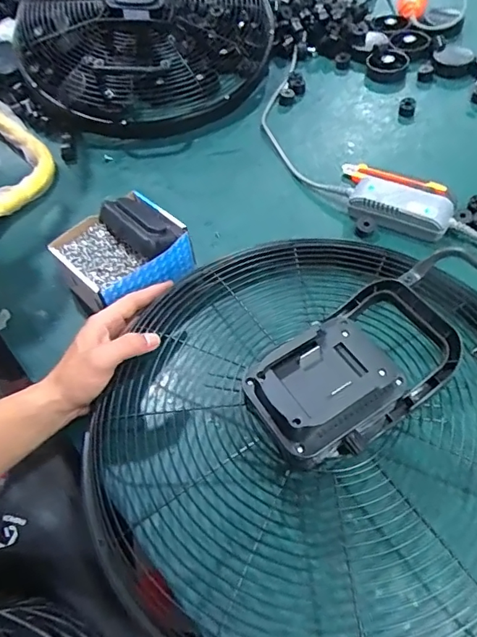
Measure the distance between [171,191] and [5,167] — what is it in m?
0.29

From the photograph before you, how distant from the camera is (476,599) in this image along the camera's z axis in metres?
0.38

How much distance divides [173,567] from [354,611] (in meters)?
0.15

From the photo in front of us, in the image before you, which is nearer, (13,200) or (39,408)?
(39,408)

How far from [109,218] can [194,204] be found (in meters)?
0.13

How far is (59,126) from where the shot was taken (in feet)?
2.55

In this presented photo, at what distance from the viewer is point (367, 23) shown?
0.85m

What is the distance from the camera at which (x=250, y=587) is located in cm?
40.9

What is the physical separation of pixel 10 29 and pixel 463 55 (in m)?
0.77

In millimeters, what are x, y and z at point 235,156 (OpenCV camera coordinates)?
(-5, -244, 722)

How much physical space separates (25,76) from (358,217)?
598 millimetres

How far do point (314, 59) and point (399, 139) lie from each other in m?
0.25

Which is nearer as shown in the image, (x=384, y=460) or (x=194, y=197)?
(x=384, y=460)

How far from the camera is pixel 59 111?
76.7 cm

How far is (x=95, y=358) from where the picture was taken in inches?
17.06

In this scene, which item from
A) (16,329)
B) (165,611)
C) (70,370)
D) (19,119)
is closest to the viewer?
(165,611)

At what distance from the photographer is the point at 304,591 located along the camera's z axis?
40.2 centimetres

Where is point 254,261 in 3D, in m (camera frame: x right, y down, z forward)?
(0.019, -0.066, 0.563)

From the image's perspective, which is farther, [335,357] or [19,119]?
[19,119]

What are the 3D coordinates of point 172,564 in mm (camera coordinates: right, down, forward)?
(-57, 214, 418)

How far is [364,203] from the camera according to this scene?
0.61m

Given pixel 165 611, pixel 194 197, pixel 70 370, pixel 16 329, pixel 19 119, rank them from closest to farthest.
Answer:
pixel 165 611, pixel 70 370, pixel 16 329, pixel 194 197, pixel 19 119

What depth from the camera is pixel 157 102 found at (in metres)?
0.75
